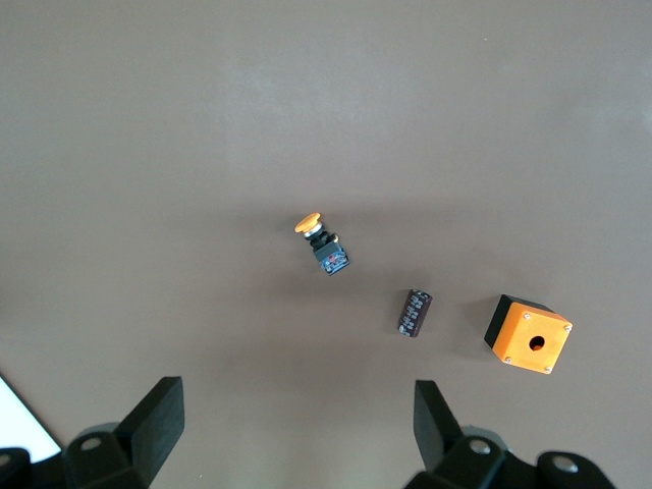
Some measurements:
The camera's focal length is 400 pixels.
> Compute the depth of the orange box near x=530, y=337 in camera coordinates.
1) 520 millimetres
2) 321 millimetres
1
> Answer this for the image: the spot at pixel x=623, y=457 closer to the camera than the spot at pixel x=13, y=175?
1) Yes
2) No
2
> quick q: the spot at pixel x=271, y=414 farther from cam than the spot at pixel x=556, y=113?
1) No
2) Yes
2
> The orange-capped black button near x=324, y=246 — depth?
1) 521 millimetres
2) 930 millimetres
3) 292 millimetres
1
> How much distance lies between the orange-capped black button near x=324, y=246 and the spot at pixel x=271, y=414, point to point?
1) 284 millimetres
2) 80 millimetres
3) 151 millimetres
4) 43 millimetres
1
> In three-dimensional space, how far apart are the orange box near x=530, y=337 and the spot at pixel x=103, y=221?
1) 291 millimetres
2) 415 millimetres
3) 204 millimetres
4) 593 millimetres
4
